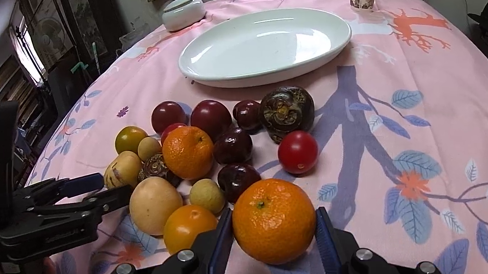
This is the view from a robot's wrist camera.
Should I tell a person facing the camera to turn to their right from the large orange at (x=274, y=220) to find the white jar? yes
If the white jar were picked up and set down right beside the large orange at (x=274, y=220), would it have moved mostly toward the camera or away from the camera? toward the camera
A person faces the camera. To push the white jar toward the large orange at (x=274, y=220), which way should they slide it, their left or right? left
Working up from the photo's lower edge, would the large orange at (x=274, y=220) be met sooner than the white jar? yes
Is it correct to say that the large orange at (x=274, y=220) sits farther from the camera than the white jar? no
